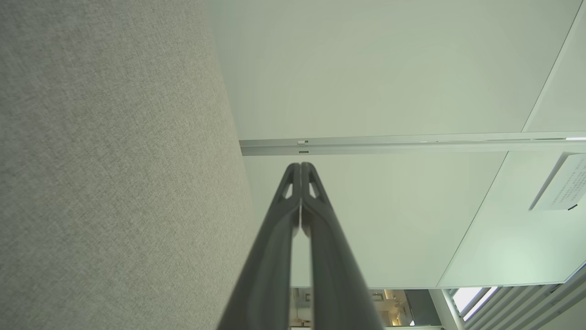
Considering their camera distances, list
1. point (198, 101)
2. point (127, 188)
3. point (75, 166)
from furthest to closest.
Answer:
point (198, 101) > point (127, 188) > point (75, 166)

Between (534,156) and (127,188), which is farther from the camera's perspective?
(534,156)

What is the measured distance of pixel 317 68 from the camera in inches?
25.44

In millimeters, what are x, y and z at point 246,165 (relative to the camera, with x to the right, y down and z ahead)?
(-188, 42, 869)

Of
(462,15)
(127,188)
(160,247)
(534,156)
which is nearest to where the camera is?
(127,188)

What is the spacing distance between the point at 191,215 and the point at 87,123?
15.2 cm

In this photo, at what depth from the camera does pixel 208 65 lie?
1.095 feet

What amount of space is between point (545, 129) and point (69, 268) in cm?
108.8

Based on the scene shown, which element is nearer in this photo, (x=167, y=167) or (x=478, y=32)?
(x=167, y=167)

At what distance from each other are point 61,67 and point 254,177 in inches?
30.79

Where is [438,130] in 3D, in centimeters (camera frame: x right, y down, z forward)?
(45.7, -7.8, 71.0)

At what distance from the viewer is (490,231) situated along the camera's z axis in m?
0.90

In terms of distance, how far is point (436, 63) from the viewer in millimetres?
612

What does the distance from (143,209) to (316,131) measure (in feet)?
2.01

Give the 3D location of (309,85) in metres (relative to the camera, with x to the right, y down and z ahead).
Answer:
(0.042, -0.211, 0.674)

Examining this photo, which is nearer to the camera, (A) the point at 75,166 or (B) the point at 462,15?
(A) the point at 75,166

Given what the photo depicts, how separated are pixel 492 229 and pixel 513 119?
494 millimetres

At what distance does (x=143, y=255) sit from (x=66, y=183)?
9.2cm

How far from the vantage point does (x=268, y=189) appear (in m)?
0.92

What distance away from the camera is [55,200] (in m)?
0.12

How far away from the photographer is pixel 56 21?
0.12 meters

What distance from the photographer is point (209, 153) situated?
317 mm

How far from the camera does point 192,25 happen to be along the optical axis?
0.942ft
